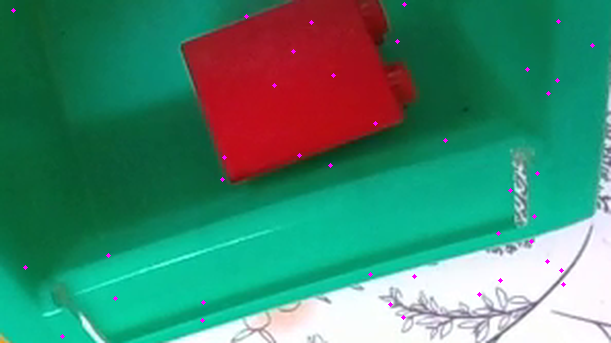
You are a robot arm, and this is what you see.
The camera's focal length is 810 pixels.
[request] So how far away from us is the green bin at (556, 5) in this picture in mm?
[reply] 123 mm.
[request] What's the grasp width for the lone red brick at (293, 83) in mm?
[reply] 39 mm.
